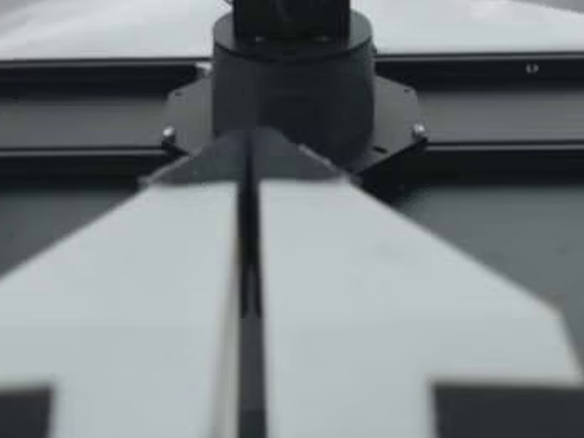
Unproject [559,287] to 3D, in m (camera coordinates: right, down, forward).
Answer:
(0.166, 0.042, 0.676)

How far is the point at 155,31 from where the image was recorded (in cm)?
110.9

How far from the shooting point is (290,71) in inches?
27.26

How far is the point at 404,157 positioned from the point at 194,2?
0.482 meters

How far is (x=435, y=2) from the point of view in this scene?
3.951ft

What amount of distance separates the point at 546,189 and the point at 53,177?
1.198 feet

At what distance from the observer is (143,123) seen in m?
0.907

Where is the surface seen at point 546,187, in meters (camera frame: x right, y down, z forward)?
(0.184, -0.023, 0.790)

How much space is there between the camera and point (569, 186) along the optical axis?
78.9 cm

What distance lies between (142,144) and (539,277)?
1.046 feet

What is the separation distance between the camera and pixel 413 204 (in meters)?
0.767

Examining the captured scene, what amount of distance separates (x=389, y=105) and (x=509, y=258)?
0.181m

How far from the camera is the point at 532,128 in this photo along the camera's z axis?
876mm

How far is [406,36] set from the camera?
111.2 cm

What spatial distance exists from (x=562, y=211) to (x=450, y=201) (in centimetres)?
7.8

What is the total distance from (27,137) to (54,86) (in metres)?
0.107

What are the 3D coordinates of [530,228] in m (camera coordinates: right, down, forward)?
(0.162, 0.006, 0.740)

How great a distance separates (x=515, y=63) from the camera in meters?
0.963
